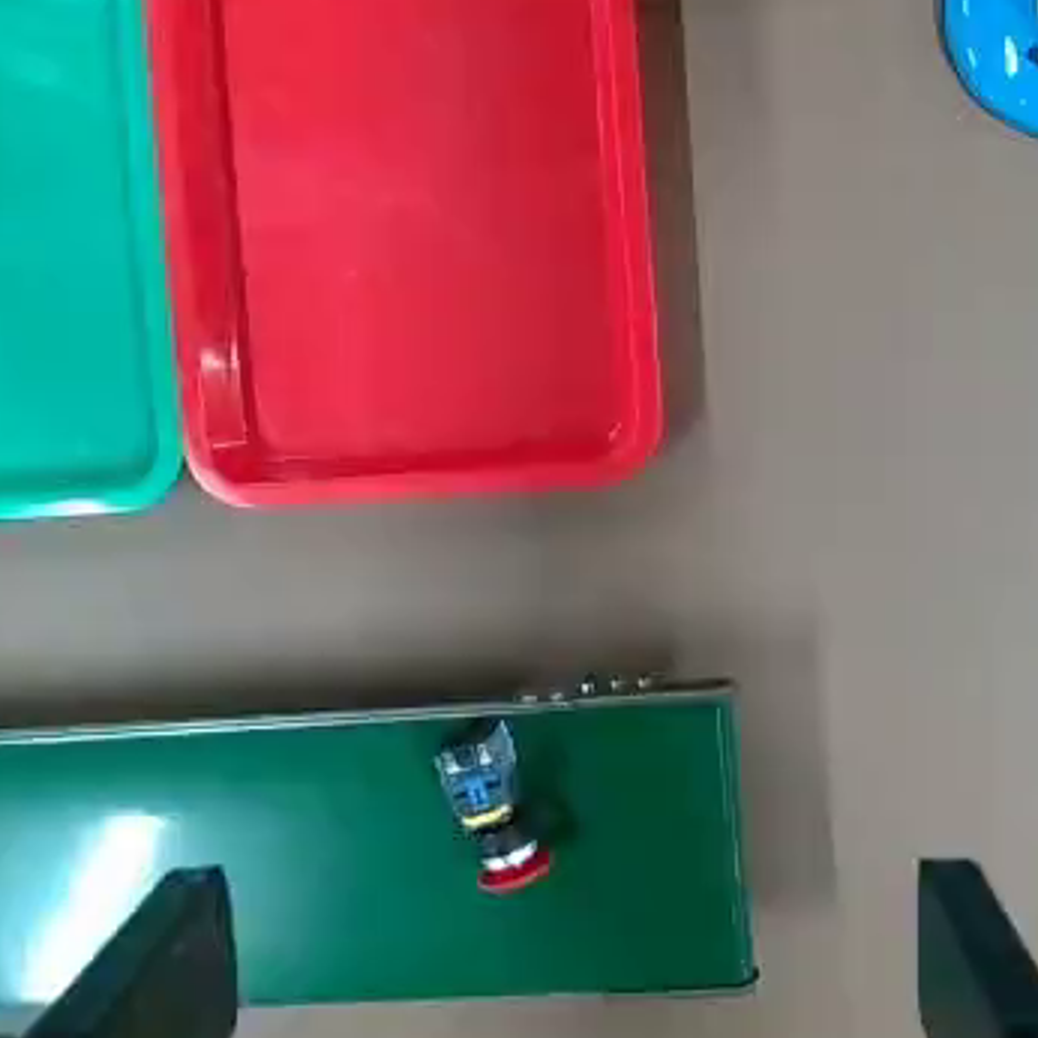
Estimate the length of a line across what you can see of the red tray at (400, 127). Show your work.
Real size ≈ 25.8 cm
Edge pixels: (166, 198), (642, 164)
Apparent size = √((642 - 166)² + (198 - 164)²) = 477 px
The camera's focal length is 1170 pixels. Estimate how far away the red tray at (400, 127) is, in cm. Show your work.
Depth = focal length × real size / apparent size = 1170 × 25.8 / 477 = 63.3 cm
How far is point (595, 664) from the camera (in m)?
0.66
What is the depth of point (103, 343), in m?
0.66
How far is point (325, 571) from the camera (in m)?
0.66
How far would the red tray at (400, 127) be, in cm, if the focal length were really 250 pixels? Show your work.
Depth = focal length × real size / apparent size = 250 × 25.8 / 477 = 13.5 cm
